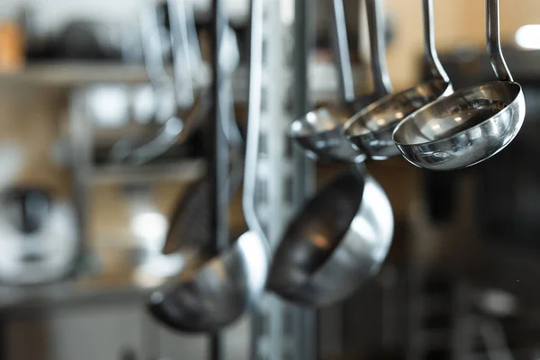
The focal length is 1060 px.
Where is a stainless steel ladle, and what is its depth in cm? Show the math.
Pixel: (334, 241)
Endpoints: (289, 299), (377, 184)
Span in pixels = sqrt((377 - 289)^2 + (299 - 184)^2) = 145 px
True span ≈ 10.5 cm
Depth = focal length * true span / span in pixels = 1060 * 10.5 / 145 = 76.8 cm
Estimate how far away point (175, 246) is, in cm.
90.0
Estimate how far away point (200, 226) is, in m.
0.91
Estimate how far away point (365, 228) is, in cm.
75.8
